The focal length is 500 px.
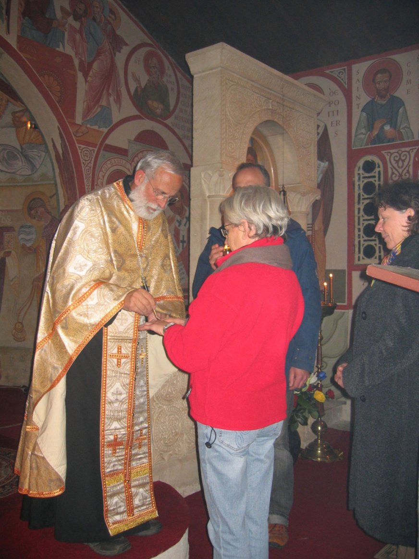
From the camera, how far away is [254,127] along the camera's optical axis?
3.78m

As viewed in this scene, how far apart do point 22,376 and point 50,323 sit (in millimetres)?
4893

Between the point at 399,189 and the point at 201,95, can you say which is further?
the point at 201,95

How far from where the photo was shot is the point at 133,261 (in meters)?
2.57

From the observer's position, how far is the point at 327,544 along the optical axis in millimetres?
2812

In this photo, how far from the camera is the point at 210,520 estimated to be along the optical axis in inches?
73.4

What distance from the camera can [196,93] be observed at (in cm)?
354

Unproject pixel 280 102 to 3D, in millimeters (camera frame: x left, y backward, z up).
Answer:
(-571, -4059, 1427)

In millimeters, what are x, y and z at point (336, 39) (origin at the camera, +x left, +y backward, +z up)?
(-1378, -5461, 2597)

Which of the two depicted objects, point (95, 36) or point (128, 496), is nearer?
point (128, 496)

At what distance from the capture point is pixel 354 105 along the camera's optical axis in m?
5.65

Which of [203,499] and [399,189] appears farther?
[203,499]

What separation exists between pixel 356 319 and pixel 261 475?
0.84m

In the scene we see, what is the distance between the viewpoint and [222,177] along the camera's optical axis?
11.0 ft

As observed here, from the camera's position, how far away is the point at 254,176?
2.82 metres

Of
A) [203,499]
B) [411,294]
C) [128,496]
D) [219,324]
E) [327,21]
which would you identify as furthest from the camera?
[327,21]

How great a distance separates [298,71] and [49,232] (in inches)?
149

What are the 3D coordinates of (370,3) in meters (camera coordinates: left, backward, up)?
(-1.58, -4.96, 2.71)

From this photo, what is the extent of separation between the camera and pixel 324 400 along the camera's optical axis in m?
4.16

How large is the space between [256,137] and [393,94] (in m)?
2.19

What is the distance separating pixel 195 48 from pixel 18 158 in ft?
9.19

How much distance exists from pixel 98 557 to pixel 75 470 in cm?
38

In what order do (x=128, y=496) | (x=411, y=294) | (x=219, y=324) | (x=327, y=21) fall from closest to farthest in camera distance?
1. (x=219, y=324)
2. (x=411, y=294)
3. (x=128, y=496)
4. (x=327, y=21)
